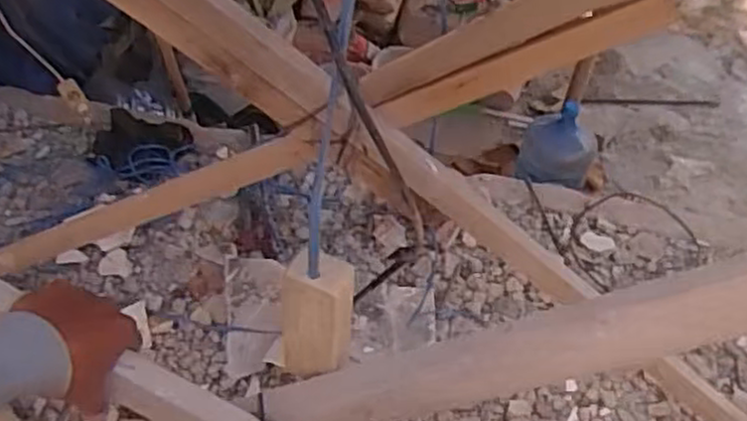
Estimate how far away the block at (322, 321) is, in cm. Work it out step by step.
Edge pixels: (322, 252), (313, 375)
True span ≈ 11.6 cm
Span in pixels = √((322 - 313)² + (375 - 252)²) = 123 px
Focal length ≈ 740 px
Depth = focal length · true span / span in pixels = 740 · 11.6 / 123 = 69.8 cm
